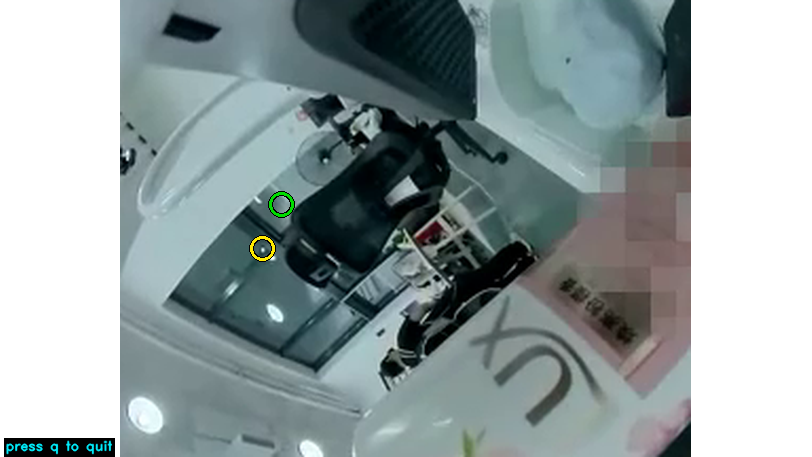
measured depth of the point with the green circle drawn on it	4.97 m
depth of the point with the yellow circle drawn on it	5.22 m
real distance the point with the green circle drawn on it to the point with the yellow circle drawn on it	0.79 m
